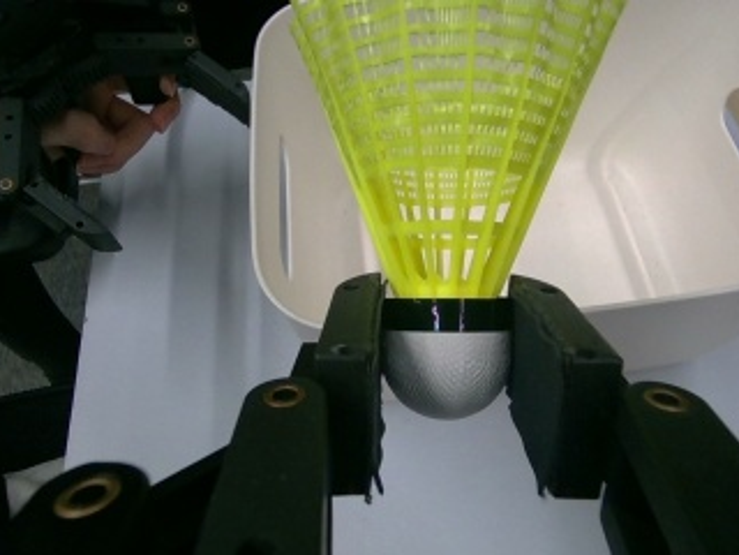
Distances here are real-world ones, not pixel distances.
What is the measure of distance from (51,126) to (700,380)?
39.7 centimetres

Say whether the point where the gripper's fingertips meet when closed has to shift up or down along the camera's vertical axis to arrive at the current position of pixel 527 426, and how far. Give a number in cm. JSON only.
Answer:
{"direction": "down", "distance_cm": 1.9}

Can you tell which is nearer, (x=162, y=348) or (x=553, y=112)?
(x=553, y=112)

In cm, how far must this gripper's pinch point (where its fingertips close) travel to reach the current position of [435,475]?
20.8

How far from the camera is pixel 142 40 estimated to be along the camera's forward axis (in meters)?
0.261

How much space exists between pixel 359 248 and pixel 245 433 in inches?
11.27

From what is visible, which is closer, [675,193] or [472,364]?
[472,364]

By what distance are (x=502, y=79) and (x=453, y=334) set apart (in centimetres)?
4.4

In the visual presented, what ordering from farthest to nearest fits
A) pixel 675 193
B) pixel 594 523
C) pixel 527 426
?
pixel 675 193, pixel 594 523, pixel 527 426

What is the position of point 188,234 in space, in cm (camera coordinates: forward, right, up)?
(37.0, -13.1, 3.1)

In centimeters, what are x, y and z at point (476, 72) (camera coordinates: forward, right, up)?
(7.8, 1.7, 3.2)

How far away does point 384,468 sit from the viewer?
292 mm

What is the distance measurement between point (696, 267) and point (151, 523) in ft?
1.138

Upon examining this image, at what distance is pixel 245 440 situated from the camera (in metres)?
0.061

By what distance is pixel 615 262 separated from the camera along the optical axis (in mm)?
337

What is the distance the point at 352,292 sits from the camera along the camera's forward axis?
0.097 meters

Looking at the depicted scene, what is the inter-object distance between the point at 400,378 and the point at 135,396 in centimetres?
28.0

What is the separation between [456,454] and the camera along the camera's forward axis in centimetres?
29.3

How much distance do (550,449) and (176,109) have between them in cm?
30.1

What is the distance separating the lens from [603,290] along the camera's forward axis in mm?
329

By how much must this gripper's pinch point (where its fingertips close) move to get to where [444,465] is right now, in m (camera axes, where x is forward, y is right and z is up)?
(0.178, 0.029, -0.103)

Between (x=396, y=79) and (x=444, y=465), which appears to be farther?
(x=444, y=465)

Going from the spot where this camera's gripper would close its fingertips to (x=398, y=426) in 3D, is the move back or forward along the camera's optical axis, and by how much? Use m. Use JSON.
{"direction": "forward", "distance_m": 0.190}

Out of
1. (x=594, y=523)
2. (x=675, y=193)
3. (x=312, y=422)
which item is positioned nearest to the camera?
(x=312, y=422)

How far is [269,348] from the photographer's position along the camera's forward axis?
12.99 inches

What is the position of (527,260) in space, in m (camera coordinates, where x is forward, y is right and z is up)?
(0.342, 0.110, 0.012)

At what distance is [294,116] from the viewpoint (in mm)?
281
